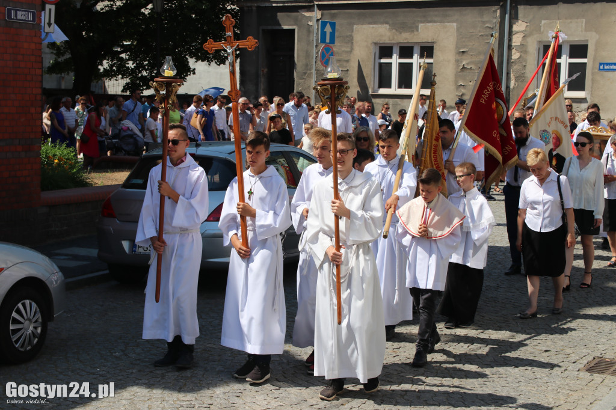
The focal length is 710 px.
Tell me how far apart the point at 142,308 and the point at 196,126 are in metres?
9.25

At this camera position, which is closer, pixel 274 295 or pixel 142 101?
pixel 274 295

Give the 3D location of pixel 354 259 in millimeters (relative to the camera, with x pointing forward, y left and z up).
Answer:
(5121, -336, -392)

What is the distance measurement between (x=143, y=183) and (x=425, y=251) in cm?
362

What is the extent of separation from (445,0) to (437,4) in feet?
0.97

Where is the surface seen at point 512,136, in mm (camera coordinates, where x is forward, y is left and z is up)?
(8594, -2470, 826)

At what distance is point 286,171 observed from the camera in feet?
28.7

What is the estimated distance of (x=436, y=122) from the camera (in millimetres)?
7703

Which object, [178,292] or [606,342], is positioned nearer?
[178,292]

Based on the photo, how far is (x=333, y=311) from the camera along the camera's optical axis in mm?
5105

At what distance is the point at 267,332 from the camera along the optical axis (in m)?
5.38

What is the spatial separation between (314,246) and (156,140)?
13.6 metres

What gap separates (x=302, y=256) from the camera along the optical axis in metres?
5.93

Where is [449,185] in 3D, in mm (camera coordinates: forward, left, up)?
(8070, -1602, 222)

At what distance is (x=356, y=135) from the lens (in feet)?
25.7

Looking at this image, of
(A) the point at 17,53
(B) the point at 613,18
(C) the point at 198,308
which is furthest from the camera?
(B) the point at 613,18

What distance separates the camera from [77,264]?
30.3 ft

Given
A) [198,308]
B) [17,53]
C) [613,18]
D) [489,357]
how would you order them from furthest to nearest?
1. [613,18]
2. [17,53]
3. [198,308]
4. [489,357]

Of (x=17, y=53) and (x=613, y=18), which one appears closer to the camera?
(x=17, y=53)

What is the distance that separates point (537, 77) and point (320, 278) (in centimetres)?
1887

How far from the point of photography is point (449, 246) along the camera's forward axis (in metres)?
6.13

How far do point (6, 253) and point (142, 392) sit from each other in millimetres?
1646

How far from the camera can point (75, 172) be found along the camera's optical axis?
12.7 meters
